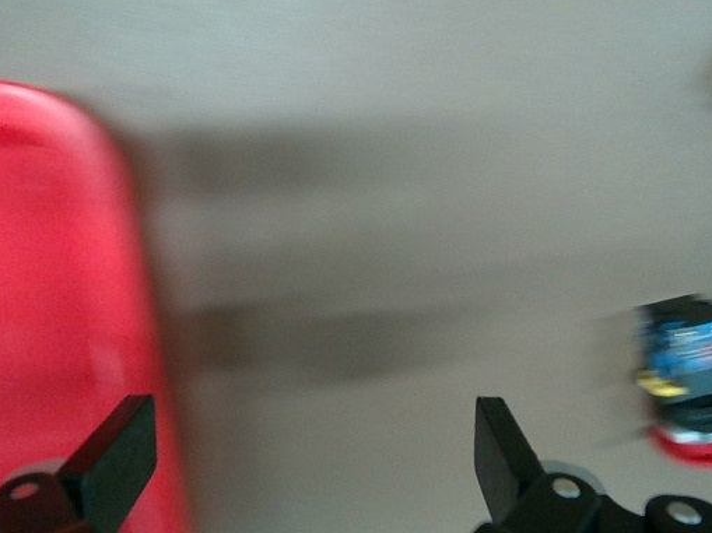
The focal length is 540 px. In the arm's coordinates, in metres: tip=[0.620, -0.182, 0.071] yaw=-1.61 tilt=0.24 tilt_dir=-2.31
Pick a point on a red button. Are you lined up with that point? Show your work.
Red button: pixel (693, 386)
Spot straight below the gripper: (295, 305)
Error right in the picture ≈ 0.186 m
Error up in the picture ≈ -0.050 m
Picture right, in the arm's axes = (cos(yaw), sin(yaw)) = (cos(-1.61), sin(-1.61)) = (-0.039, -0.999)
Picture up, in the arm's axes = (-sin(yaw), cos(yaw)) = (0.999, -0.039)
Move = error right × picture right + error up × picture up = 0.186 × (-0.039, -0.999) + (-0.050) × (0.999, -0.039) = (-0.057, -0.184) m
New position = tip + move = (0.620, -0.182) + (-0.057, -0.184) = (0.563, -0.366) m
Length of the move = √((-0.057)² + (-0.184)²) = 0.193 m
Lined up (within 0.02 m)? 0.193 ≥ 0.02, so no
